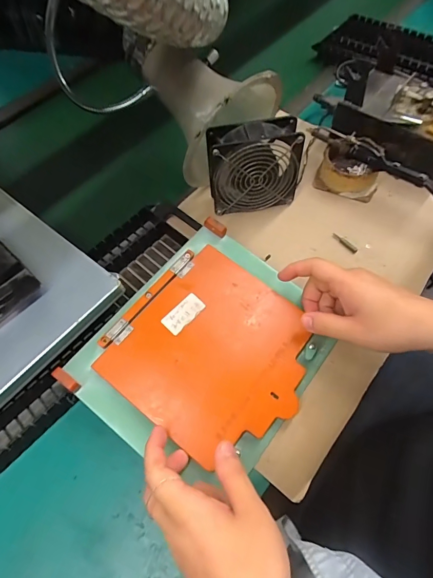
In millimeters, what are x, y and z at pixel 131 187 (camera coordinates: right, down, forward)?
(-137, -164, 578)

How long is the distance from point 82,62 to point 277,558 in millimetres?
948

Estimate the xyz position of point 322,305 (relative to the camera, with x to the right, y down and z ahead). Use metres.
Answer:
(0.124, 0.019, 0.416)

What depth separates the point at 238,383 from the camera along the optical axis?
381 mm

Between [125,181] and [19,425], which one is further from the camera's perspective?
[125,181]

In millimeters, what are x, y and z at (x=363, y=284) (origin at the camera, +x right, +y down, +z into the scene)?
(143, -5, 347)

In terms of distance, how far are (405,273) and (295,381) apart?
9.09 inches

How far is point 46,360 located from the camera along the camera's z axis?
15.31 inches

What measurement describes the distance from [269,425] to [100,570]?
0.669ft

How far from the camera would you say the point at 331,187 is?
1.765ft

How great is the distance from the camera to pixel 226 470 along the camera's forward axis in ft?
0.978

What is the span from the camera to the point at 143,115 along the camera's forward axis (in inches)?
22.10

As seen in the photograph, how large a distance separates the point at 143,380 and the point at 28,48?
2.780 feet

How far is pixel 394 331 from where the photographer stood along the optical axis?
1.098 feet

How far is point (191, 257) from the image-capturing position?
1.446 ft

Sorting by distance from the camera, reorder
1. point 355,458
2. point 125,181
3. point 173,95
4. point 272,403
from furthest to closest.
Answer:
point 125,181 → point 173,95 → point 355,458 → point 272,403

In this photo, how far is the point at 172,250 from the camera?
0.502 m

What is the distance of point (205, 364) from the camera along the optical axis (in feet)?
1.270

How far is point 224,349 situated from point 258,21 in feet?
3.251

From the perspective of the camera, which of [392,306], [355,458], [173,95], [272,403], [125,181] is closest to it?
[392,306]

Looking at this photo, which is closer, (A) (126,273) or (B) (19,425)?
(B) (19,425)

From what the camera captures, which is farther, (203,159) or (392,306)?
(203,159)

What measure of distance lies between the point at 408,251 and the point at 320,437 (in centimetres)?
28.0
